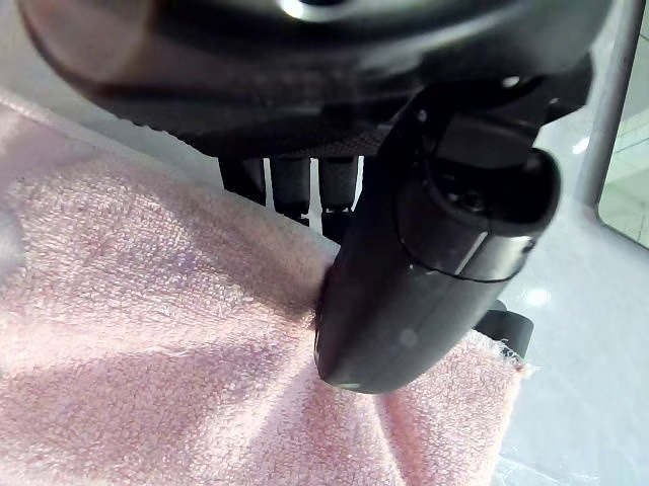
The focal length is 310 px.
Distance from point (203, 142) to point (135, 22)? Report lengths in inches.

1.2

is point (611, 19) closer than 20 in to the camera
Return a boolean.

True

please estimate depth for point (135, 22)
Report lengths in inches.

1.6

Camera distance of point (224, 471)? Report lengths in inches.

3.2

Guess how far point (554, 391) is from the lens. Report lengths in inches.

7.8

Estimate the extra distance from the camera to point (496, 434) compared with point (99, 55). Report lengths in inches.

2.4

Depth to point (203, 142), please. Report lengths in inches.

2.8

